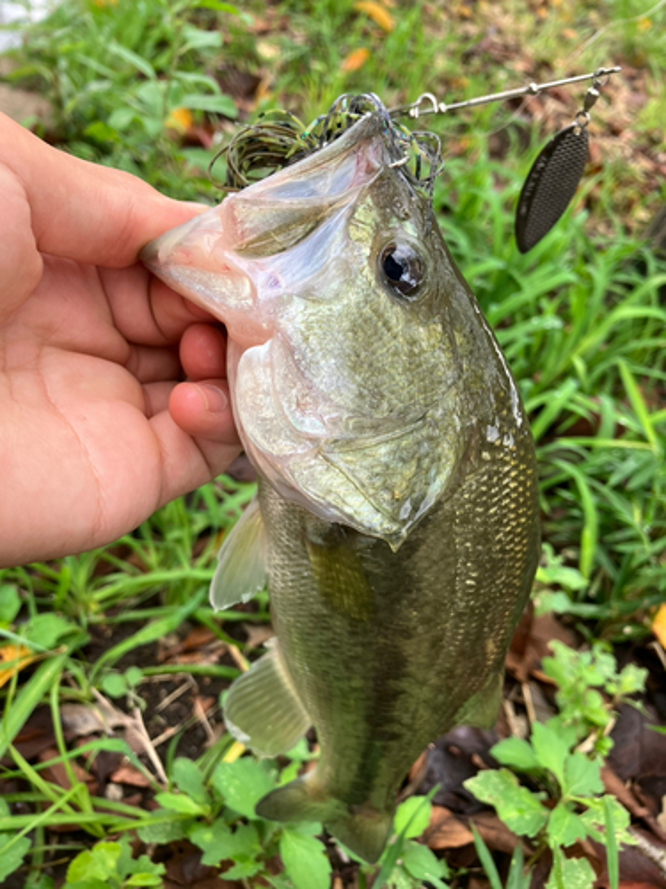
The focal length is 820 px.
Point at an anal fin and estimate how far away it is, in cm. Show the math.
Location: (265, 708)
Edges: (260, 658), (270, 754)
Size in pixels = sqrt((270 - 260)^2 + (754 - 658)^2) = 97 px
Actual size ≈ 3.4 cm
Distance = focal length * actual size / size in pixels = 820 * 3.4 / 97 = 28.7 cm
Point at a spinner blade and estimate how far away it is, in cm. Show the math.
Location: (551, 185)
Edges: (519, 249), (579, 125)
Size in pixels = sqrt((579 - 519)^2 + (249 - 125)^2) = 138 px
Actual size ≈ 4.4 cm
Distance = focal length * actual size / size in pixels = 820 * 4.4 / 138 = 26.1 cm
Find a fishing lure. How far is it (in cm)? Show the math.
Location: (423, 148)
Edges: (231, 141), (586, 155)
Size in pixels = sqrt((586 - 231)^2 + (155 - 141)^2) = 355 px
Actual size ≈ 10.6 cm
Distance = focal length * actual size / size in pixels = 820 * 10.6 / 355 = 24.5 cm
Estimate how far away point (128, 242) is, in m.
0.261
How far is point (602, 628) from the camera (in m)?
0.382
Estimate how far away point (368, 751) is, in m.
0.271
